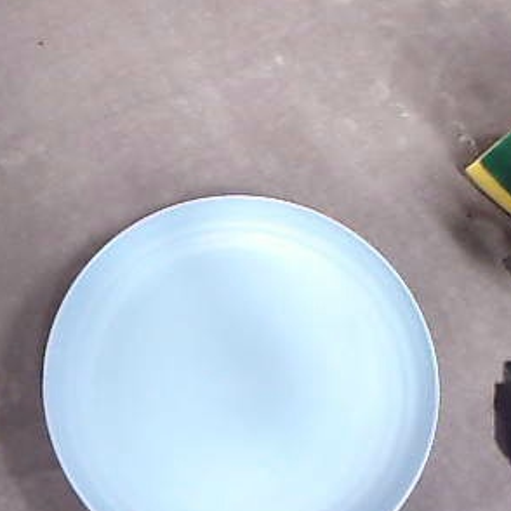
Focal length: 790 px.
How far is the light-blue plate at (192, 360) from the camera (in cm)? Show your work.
True span: about 20.1 cm
Edge pixels: (44, 389), (437, 389)
Apparent span = 437 - 44 = 393 px
Depth = focal length * true span / apparent span = 790 * 20.1 / 393 = 40.4 cm
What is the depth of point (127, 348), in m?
0.424
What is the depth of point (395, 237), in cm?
47.9
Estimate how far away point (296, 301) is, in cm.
44.3
